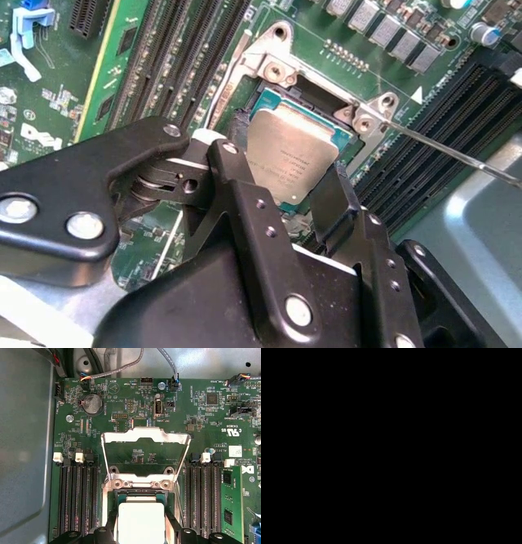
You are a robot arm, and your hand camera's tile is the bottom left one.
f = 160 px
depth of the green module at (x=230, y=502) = 0.138 metres.
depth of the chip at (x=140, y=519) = 0.141 metres.
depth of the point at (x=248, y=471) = 0.159 metres.
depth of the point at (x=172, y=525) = 0.117 metres.
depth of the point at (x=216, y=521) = 0.152 metres.
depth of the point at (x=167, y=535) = 0.131 metres.
